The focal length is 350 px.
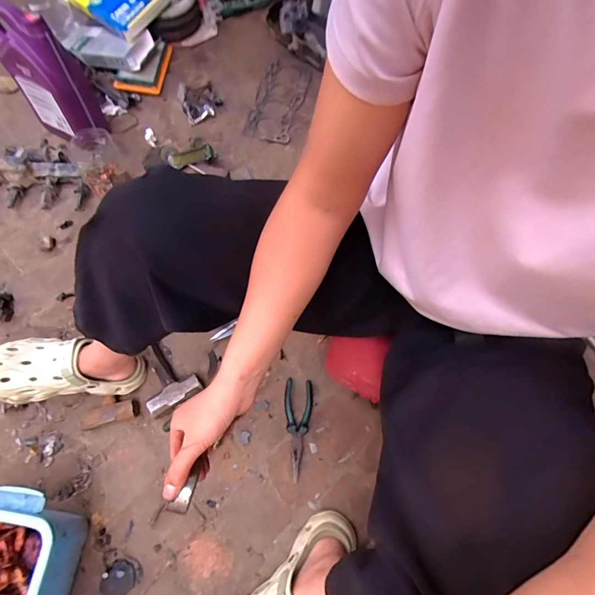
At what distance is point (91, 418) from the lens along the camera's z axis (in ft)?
2.19

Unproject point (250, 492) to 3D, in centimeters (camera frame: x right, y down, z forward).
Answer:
(-8.9, 36.7, 66.7)

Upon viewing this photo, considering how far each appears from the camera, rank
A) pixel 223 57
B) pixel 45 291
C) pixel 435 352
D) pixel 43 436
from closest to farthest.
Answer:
1. pixel 435 352
2. pixel 43 436
3. pixel 45 291
4. pixel 223 57

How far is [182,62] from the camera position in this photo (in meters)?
1.10

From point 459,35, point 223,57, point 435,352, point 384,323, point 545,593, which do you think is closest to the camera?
point 459,35

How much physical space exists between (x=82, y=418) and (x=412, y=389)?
0.61m

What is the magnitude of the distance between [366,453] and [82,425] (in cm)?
54.8

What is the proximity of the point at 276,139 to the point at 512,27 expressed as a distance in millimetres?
908

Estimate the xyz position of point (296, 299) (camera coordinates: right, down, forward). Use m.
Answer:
(-0.001, 0.002, 0.379)

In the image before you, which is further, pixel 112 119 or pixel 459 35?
pixel 112 119

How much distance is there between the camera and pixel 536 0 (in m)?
0.17

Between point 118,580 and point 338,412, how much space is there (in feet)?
1.55

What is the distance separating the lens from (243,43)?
45.06 inches

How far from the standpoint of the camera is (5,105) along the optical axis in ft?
3.06

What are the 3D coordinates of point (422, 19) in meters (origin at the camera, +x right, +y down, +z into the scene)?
(0.070, -0.157, 0.198)

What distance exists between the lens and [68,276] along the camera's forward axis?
2.631 ft

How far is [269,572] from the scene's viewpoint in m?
0.62

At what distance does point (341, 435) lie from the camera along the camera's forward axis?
0.72 m

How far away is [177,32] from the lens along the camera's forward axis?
106.1 centimetres

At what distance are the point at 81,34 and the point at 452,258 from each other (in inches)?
46.19

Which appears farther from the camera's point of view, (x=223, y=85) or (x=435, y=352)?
(x=223, y=85)

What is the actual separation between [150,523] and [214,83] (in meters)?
1.11
